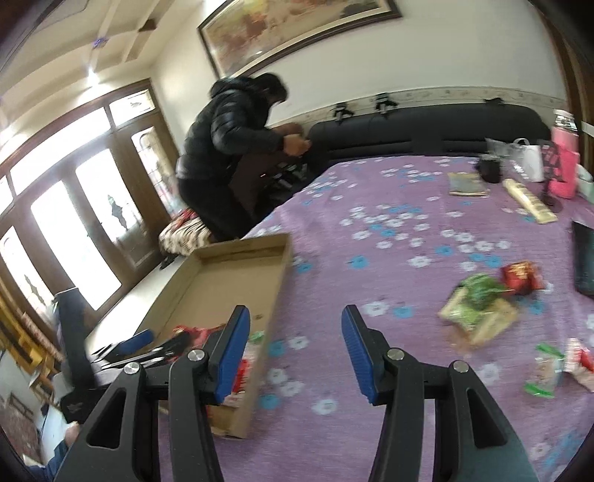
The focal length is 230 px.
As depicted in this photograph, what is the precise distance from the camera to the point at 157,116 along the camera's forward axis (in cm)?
246.6

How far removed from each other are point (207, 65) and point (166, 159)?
4.999ft

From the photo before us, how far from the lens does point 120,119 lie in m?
2.022

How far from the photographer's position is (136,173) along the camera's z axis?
2362mm

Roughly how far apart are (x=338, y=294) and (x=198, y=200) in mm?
997

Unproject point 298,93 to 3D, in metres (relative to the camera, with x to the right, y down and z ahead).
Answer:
(0.019, -1.353, 1.630)

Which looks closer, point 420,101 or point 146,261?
point 420,101

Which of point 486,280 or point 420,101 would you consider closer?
point 486,280

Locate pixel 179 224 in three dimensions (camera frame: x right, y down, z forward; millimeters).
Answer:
(-1267, -286, 2243)

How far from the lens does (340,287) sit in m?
0.289

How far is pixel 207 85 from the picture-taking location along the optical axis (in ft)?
6.435

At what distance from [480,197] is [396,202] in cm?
18.2

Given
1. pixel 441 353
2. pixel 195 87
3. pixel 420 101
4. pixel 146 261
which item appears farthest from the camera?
pixel 146 261

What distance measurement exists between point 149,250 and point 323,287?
307.2cm

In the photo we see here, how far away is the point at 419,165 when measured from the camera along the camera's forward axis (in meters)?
0.526

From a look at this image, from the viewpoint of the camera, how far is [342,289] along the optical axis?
28.5cm

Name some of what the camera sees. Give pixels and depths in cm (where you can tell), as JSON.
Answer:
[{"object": "tray", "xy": [223, 274], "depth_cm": 38.5}, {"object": "white bag", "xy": [531, 159]}, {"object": "pink bottle", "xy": [564, 167]}, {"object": "dark cup", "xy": [490, 167]}]

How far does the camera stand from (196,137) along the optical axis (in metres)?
0.915
